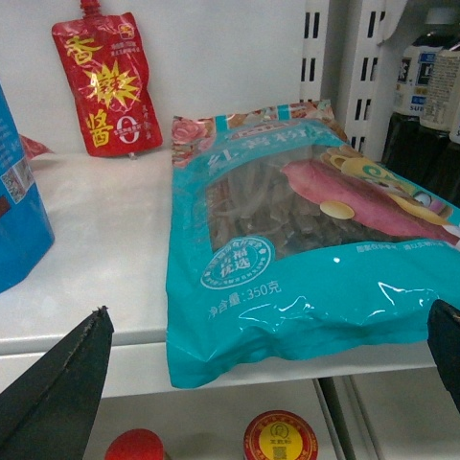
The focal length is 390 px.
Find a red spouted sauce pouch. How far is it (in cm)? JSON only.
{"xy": [107, 86], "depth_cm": 43.6}
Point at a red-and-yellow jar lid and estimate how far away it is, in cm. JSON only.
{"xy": [280, 436], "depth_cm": 35.0}
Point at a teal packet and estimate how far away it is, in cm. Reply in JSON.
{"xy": [321, 258], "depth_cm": 19.7}
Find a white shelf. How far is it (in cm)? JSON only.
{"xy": [100, 258], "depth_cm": 27.4}
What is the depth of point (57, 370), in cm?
7.5
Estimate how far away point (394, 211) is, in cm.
23.7
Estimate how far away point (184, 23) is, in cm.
43.0
